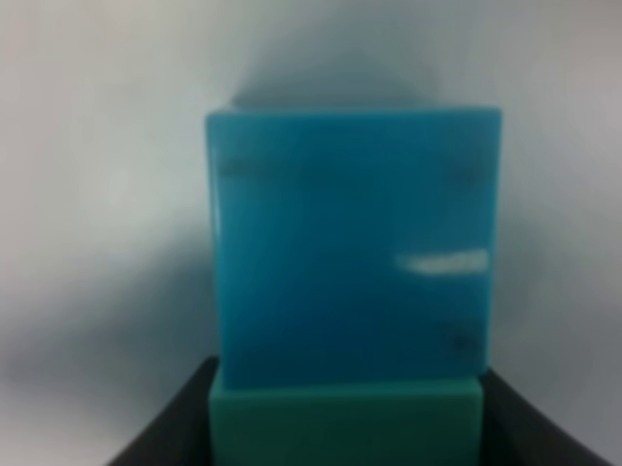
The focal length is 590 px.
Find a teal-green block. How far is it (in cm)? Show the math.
Position in the image: (345, 422)
Edge pixels: (210, 418), (481, 418)
Size in the image = 481 - 210 = 271 px
Actual size ≈ 4.2 cm
Depth = focal length × actual size / size in the image = 590 × 4.2 / 271 = 9.1 cm
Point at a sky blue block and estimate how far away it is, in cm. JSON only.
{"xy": [350, 248], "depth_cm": 8.6}
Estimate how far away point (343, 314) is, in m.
0.089
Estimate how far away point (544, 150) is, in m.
0.121
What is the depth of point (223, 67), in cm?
11.5
